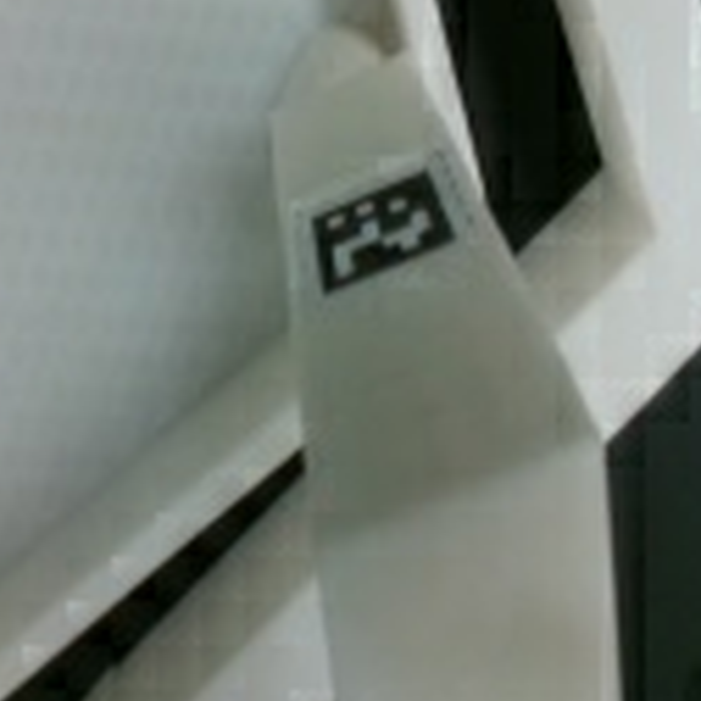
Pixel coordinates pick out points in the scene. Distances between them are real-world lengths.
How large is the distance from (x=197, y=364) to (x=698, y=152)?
4.78 inches

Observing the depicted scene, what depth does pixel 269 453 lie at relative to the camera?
0.23 m

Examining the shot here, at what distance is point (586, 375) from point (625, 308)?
0.039 feet

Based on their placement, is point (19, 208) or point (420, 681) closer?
point (420, 681)

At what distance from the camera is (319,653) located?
220 millimetres

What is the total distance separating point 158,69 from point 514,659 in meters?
0.14

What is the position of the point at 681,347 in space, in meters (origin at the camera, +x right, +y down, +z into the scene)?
(0.076, -0.001, 0.213)

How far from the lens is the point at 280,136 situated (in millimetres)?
174

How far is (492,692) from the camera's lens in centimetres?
9.9

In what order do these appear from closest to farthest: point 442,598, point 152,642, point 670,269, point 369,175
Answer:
point 442,598 < point 369,175 < point 670,269 < point 152,642

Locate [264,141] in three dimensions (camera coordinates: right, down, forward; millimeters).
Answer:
(-21, -29, 216)

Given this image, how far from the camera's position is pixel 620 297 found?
0.21 m

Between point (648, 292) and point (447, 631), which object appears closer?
point (447, 631)

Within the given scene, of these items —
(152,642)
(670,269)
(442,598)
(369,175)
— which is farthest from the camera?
(152,642)

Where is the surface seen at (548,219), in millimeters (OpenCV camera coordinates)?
(50, -19, 230)

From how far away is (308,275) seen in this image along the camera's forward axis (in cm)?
13.4

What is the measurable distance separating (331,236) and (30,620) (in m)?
0.12

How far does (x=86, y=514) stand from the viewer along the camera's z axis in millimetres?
230

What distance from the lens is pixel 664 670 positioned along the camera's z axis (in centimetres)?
26.8

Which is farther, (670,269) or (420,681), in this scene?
(670,269)

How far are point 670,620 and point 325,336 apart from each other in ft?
0.58

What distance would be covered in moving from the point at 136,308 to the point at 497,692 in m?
0.14

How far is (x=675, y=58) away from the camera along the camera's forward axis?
19.8cm
